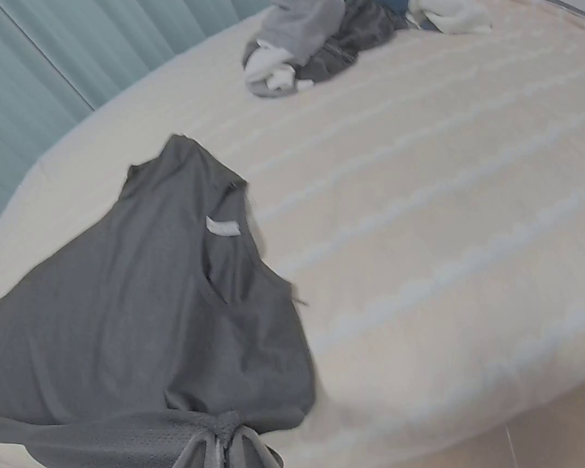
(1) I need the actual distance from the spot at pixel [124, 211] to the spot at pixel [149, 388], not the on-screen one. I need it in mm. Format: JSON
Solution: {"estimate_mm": 301}
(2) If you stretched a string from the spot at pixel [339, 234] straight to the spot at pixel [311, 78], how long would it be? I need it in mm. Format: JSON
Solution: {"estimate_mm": 314}
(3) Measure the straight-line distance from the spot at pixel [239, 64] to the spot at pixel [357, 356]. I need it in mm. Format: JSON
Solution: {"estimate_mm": 717}
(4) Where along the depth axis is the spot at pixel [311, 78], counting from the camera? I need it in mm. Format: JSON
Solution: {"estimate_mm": 449}
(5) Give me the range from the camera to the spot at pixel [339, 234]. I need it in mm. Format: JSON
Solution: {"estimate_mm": 261}
